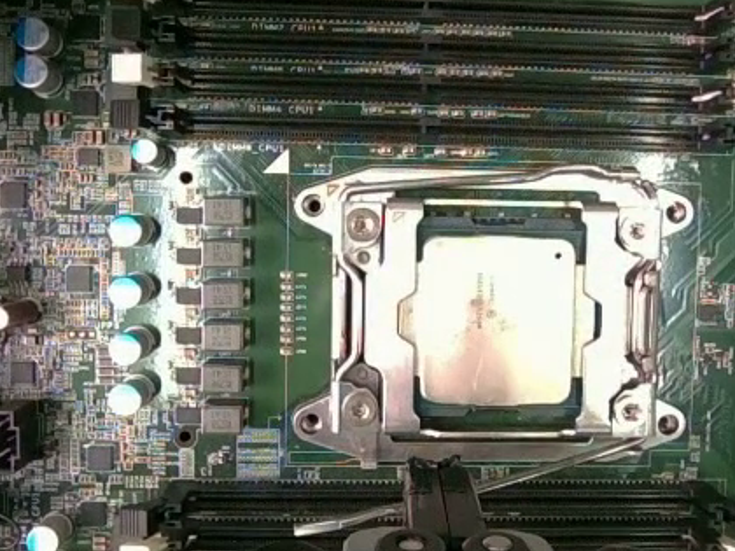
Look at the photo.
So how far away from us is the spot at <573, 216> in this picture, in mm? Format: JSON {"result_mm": 176}
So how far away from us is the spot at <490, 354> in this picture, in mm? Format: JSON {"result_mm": 175}
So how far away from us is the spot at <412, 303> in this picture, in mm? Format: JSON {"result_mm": 175}
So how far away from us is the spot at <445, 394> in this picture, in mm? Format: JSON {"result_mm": 176}
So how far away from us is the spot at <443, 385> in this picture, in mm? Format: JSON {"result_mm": 176}
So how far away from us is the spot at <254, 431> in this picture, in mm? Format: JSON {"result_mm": 184}
